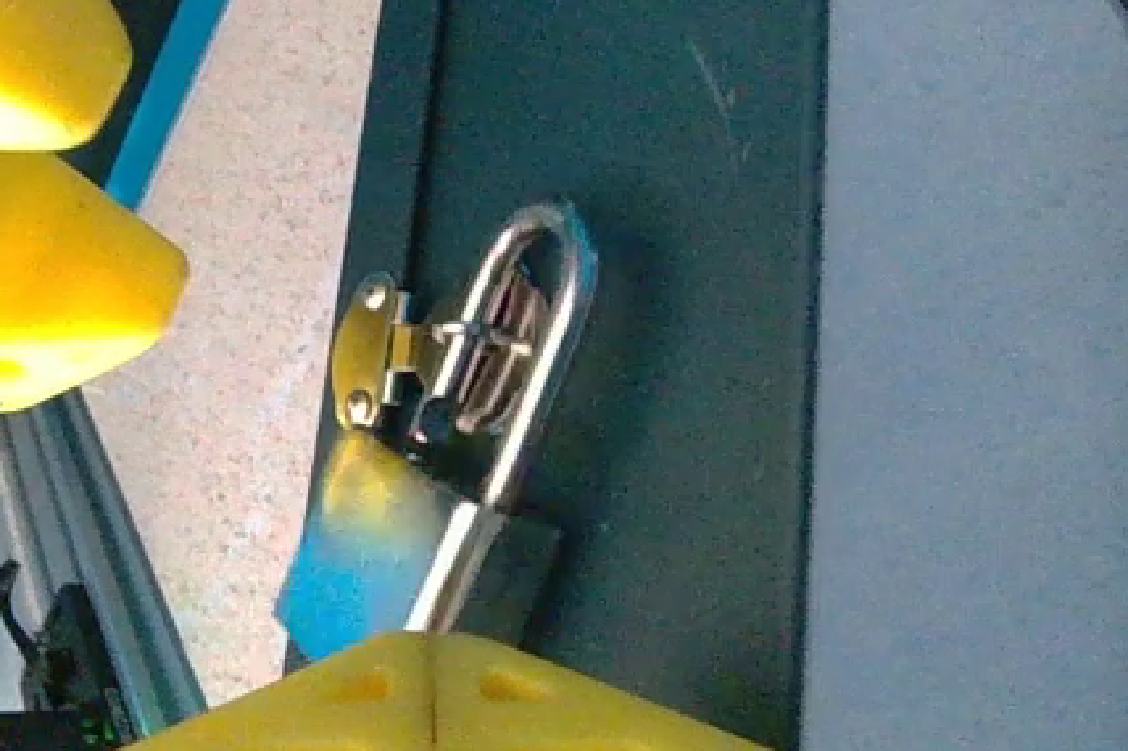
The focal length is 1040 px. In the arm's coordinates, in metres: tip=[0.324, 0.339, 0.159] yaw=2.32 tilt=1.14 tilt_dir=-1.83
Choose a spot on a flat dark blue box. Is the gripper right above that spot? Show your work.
Flat dark blue box: at (628, 56)
Spot straight below the gripper: (582, 693)
Gap right in the image ≈ 0.015 m
Gap up in the image ≈ 0.071 m
Image right, in the arm's axes = (cos(yaw), sin(yaw)) = (cos(2.32), sin(2.32)) = (-0.681, 0.732)
Image up, in the arm's axes = (-sin(yaw), cos(yaw)) = (-0.732, -0.681)
Move = gap right * image right + gap up * image up = 0.015 * (-0.681, 0.732) + 0.071 * (-0.732, -0.681) = (-0.062, -0.037) m
Goal = tip + move = (0.324, 0.339) + (-0.062, -0.037) = (0.262, 0.302) m
Distance to move = sqrt((-0.062)^2 + (-0.037)^2) = 0.072 m
Lined up (within 0.02 m)? 0.072 >= 0.02, so no
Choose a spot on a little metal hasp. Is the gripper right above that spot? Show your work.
Little metal hasp: at (378, 351)
Spot straight below the gripper: (582, 693)
Gap right in the image ≈ -0.021 m
Gap up in the image ≈ 0.042 m
Image right, in the arm's axes = (cos(yaw), sin(yaw)) = (cos(2.32), sin(2.32)) = (-0.681, 0.732)
Image up, in the arm's axes = (-sin(yaw), cos(yaw)) = (-0.732, -0.681)
Move = gap right * image right + gap up * image up = -0.021 * (-0.681, 0.732) + 0.042 * (-0.732, -0.681) = (-0.016, -0.044) m
Goal = tip + move = (0.324, 0.339) + (-0.016, -0.044) = (0.308, 0.295) m
Distance to move = sqrt((-0.016)^2 + (-0.044)^2) = 0.047 m
Lined up (within 0.02 m)? 0.047 >= 0.02, so no
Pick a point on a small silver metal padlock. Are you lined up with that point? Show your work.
Small silver metal padlock: at (470, 570)
Spot straight below the gripper: (582, 693)
Gap right in the image ≈ -0.003 m
Gap up in the image ≈ 0.012 m
Image right, in the arm's axes = (cos(yaw), sin(yaw)) = (cos(2.32), sin(2.32)) = (-0.681, 0.732)
Image up, in the arm's axes = (-sin(yaw), cos(yaw)) = (-0.732, -0.681)
Move = gap right * image right + gap up * image up = -0.003 * (-0.681, 0.732) + 0.012 * (-0.732, -0.681) = (-0.007, -0.010) m
Goal = tip + move = (0.324, 0.339) + (-0.007, -0.010) = (0.317, 0.329) m
Distance to move = sqrt((-0.007)^2 + (-0.010)^2) = 0.012 m
Lined up (within 0.02 m)? 0.012 < 0.02, so yes
